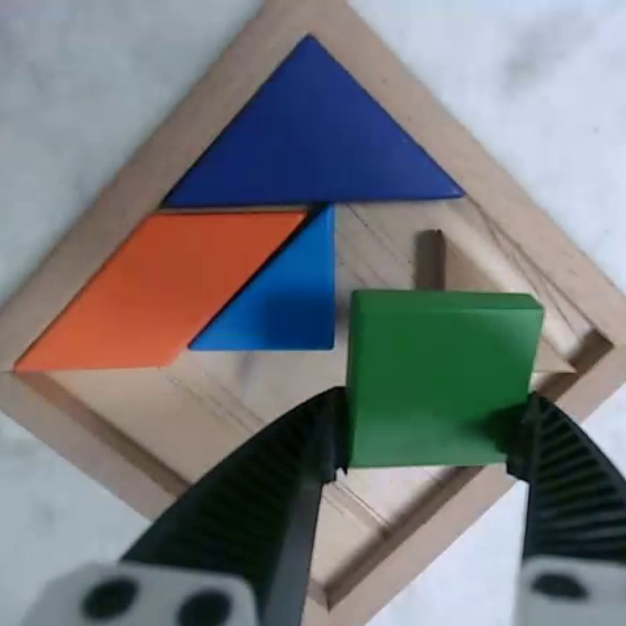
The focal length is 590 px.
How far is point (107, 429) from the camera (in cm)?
14.9
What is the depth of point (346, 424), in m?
0.12
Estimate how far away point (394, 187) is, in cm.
13.5
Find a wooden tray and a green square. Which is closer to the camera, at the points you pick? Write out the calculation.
Wooden tray: at (599, 333), depth ≈ 15.4 cm
Green square: at (442, 372), depth ≈ 11.8 cm
Comparison: 11.8 < 15.4
Closer: green square
